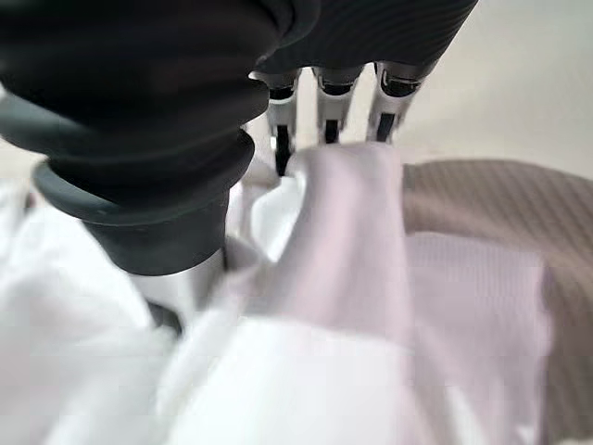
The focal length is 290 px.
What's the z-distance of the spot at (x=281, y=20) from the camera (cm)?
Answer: 5.6 centimetres
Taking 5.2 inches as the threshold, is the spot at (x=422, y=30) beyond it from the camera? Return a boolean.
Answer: false
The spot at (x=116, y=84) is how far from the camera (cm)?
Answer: 4.1 centimetres
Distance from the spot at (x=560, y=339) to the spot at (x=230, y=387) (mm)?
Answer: 104 millimetres
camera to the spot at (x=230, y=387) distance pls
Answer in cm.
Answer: 7.7 centimetres
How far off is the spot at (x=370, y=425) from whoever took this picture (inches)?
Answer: 3.0 inches
